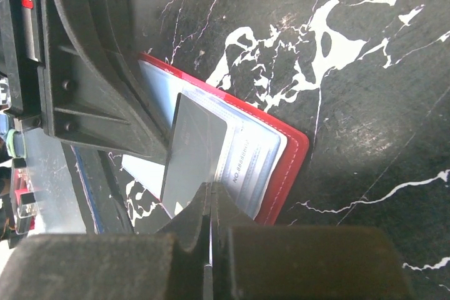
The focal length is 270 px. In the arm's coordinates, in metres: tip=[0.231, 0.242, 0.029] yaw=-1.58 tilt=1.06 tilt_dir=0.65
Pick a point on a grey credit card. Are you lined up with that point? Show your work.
Grey credit card: at (199, 127)
Spot straight below the gripper: (234, 182)
Error right in the image ≈ -0.016 m
Error up in the image ≈ 0.033 m
Image right, in the arm's axes = (cos(yaw), sin(yaw)) = (cos(-1.58), sin(-1.58)) = (-0.009, -1.000)
Image up, in the arm's axes = (-sin(yaw), cos(yaw)) = (1.000, -0.009)
Move = error right * image right + error up * image up = -0.016 * (-0.009, -1.000) + 0.033 * (1.000, -0.009) = (0.033, 0.016) m
New position = tip + move = (0.231, 0.242) + (0.033, 0.016) = (0.264, 0.258) m
Distance to move = sqrt(0.033^2 + 0.016^2) = 0.037 m
Lined up (within 0.02 m)? 0.037 >= 0.02, so no
